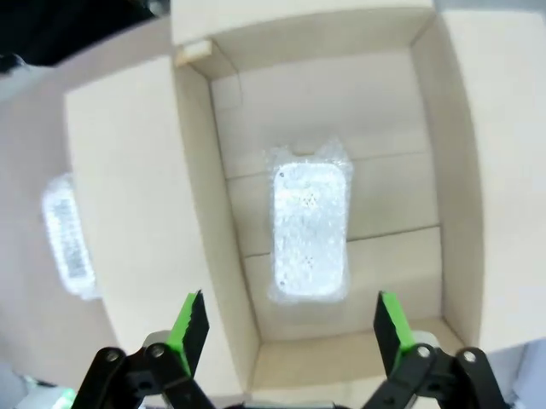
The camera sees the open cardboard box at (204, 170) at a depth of 29.8 cm.
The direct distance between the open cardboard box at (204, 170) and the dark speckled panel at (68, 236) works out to 22.7 cm.
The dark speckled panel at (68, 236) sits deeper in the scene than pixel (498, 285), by 11.6 cm.
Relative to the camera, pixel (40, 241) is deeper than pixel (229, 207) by 6.2 cm.
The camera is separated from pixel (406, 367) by 8.1 cm.
